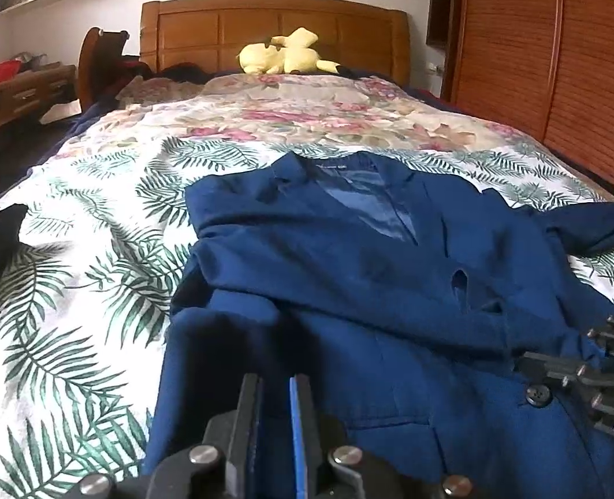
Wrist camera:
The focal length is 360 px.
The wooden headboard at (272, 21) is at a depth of 64in.
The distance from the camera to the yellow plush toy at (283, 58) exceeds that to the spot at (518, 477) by 56in.
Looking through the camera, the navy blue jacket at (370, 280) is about 11in away.
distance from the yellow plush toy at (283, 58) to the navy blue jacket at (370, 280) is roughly 63in
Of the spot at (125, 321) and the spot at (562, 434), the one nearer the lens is the spot at (562, 434).
